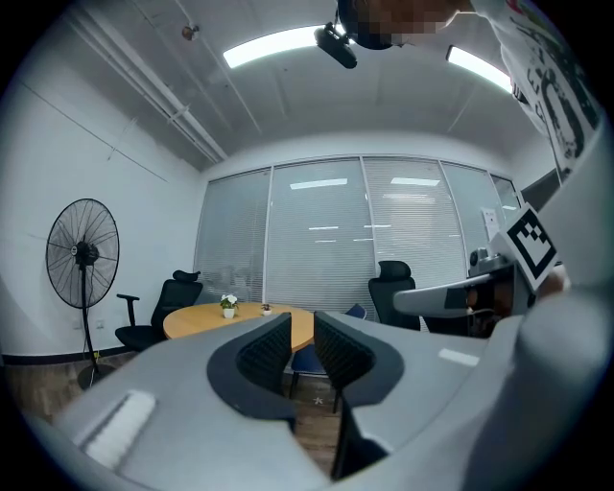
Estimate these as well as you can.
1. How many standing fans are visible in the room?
One standing fan.
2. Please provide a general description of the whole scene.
The photo shows an indoor office or meeting room with pale walls, ceiling lights and large glass panels with blinds behind them. A wooden table, dark chairs and a black standing fan occupy the room, while the jaws of a gripper fill the lower foreground. Part of a person in a white patterned garment is visible at the upper right.
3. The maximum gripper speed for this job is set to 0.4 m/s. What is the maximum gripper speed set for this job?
The maximum gripper speed is set to 0.4 m/s.
4. Of point column 395, row 315 and the table at column 197, row 321, which one is farther from the camera? Use a full sentence.
Between the table at column 197, row 321 and point column 395, row 315, the object deeper in the scene is point column 395, row 315.
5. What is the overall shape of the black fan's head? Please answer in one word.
Round.
6. Can you tell how far point column 345, row 131 is from the camera? Use a full sentence.
From the viewpoint of this photo, point column 345, row 131 is 168 centimetres away.
